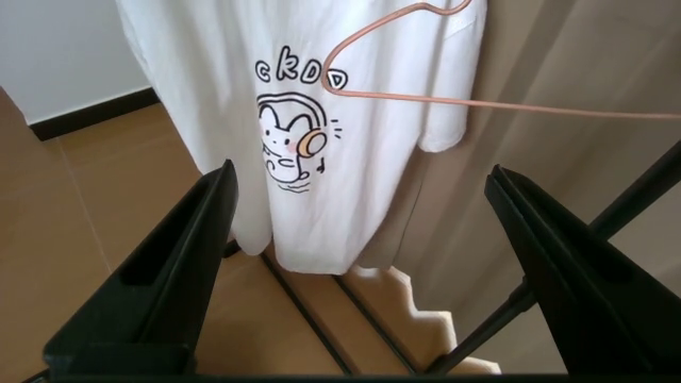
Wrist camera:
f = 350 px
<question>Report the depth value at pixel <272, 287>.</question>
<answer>approx. 123.5 cm</answer>
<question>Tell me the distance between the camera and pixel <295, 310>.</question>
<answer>approx. 118.8 cm</answer>
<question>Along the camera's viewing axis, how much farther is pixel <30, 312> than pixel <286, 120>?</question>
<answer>approx. 55.6 cm</answer>
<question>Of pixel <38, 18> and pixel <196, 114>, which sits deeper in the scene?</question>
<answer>pixel <38, 18></answer>
